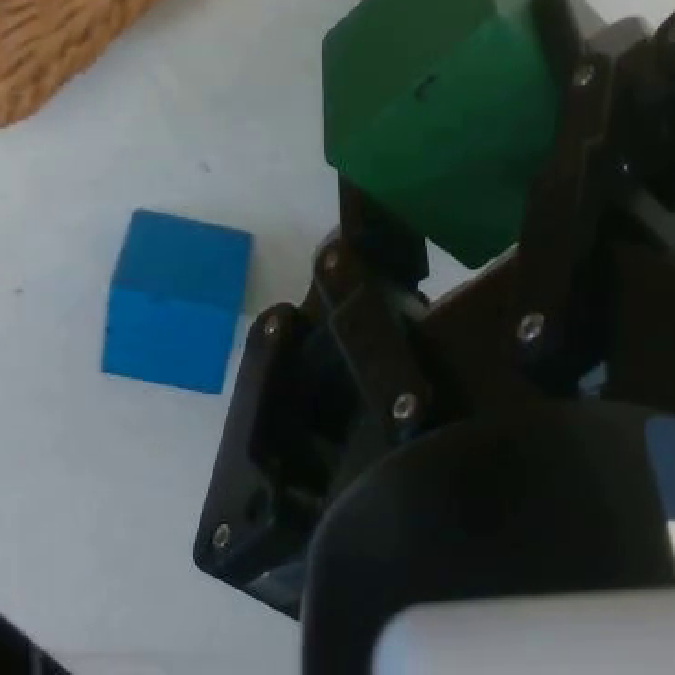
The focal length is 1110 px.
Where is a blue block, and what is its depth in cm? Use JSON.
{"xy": [171, 298], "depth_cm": 42.1}
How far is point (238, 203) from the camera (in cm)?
44.8
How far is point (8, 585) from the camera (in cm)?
64.5
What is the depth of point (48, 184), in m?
0.450
